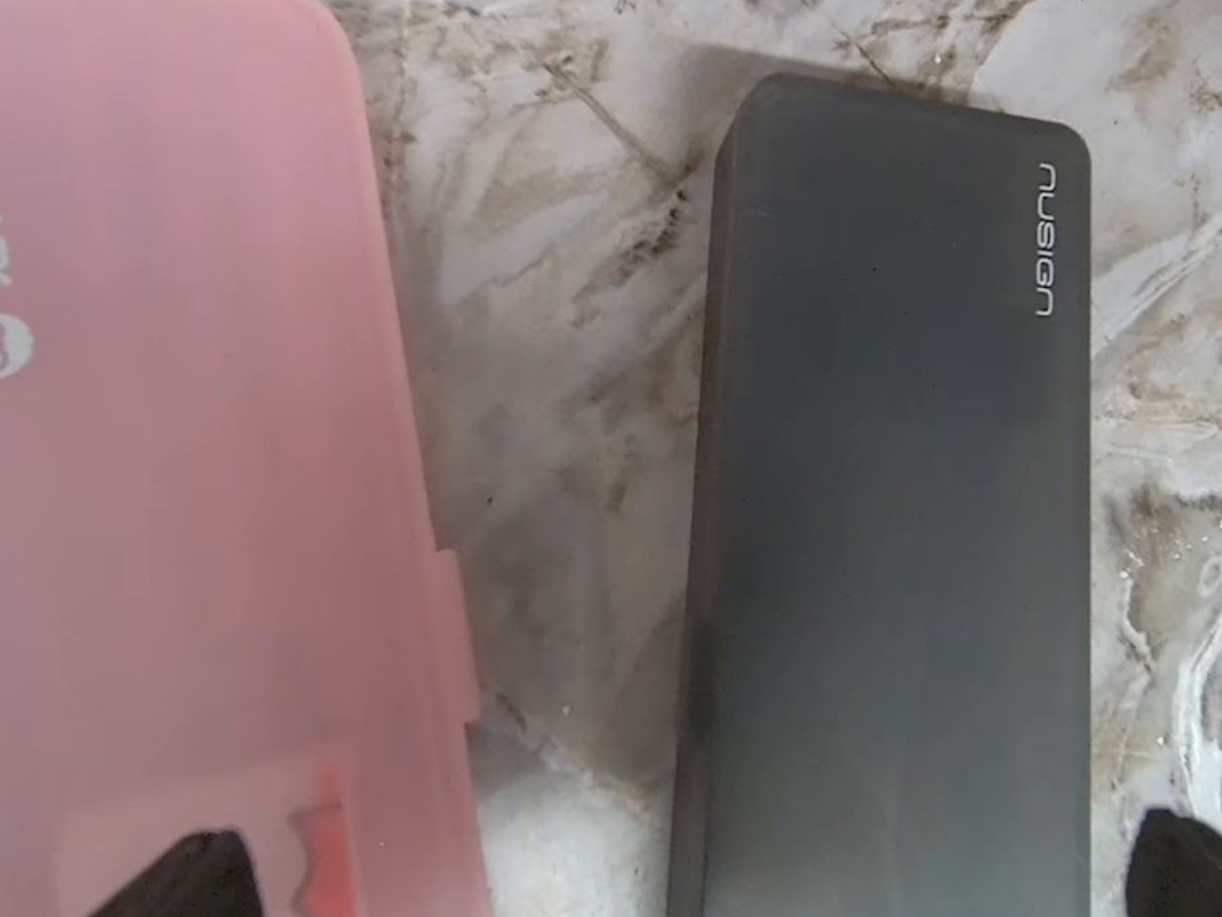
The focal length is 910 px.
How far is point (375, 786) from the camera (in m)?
0.136
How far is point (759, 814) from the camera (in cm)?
14.1
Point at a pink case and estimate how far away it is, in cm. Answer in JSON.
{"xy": [173, 602], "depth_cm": 13.2}
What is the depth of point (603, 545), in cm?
16.6
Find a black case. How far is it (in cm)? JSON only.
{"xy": [876, 883], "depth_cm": 14.4}
